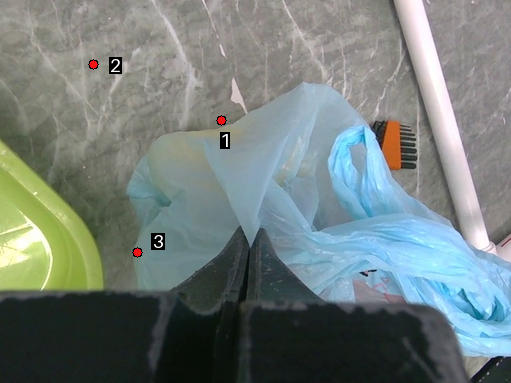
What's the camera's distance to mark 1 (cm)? 29.2 centimeters
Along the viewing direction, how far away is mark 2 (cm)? 25.5 centimeters
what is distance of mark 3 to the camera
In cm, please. 26.0 centimeters
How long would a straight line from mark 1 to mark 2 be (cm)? 10.2 centimeters
